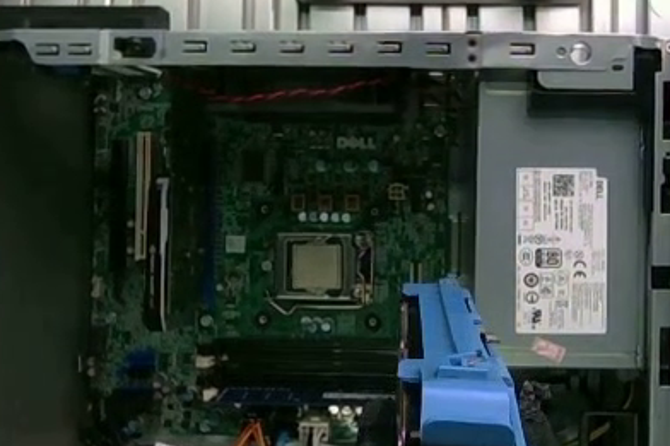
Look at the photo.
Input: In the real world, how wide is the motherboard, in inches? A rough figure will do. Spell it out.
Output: Ten inches.
